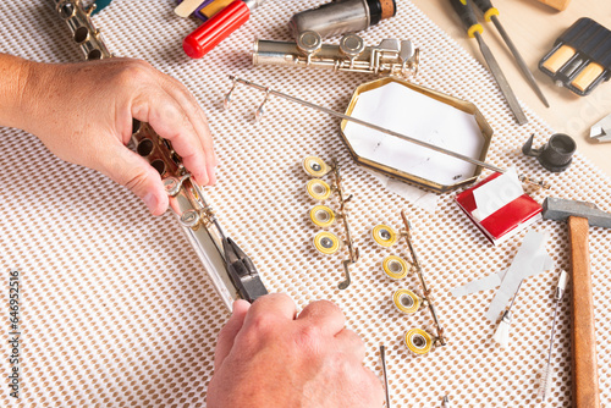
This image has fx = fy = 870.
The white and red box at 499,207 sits 26 in from the camera.
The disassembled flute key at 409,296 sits 24 in from the camera.
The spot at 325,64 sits 28 in from the camera.
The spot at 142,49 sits 28 in from the camera.
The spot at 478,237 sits 26 in from the camera.
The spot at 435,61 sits 29 in from the camera.
